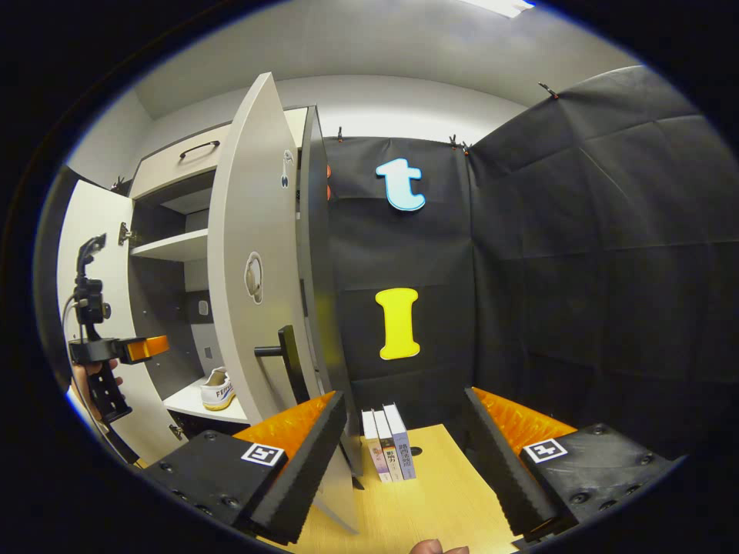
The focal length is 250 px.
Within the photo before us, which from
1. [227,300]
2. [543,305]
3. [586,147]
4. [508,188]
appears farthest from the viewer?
[508,188]

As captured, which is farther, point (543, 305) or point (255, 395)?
point (543, 305)

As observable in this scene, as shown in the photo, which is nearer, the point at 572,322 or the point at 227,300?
the point at 227,300

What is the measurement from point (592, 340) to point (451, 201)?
34.03 inches

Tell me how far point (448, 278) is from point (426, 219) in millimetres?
301

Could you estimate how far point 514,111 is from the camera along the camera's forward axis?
1275mm

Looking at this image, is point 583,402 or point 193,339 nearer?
point 583,402

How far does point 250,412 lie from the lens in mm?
157

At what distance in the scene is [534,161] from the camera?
0.641 m

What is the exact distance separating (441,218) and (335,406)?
1.023 m

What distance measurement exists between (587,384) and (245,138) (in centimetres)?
93.5

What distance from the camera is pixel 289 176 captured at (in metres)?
0.372

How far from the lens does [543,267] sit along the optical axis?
663 mm

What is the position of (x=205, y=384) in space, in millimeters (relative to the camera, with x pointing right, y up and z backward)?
(-448, -312, -494)

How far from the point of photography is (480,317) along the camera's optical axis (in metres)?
0.991

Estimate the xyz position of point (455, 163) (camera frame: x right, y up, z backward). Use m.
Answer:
(0.408, 0.649, -1.061)

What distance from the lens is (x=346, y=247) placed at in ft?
3.164

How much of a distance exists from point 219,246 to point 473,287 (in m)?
1.042

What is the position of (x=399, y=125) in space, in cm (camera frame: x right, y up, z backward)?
(13.0, 92.1, -108.2)

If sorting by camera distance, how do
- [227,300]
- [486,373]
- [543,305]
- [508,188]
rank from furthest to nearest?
[486,373]
[508,188]
[543,305]
[227,300]

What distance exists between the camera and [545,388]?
0.603m

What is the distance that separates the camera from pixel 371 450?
1.547 ft

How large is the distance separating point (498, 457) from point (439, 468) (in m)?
0.727
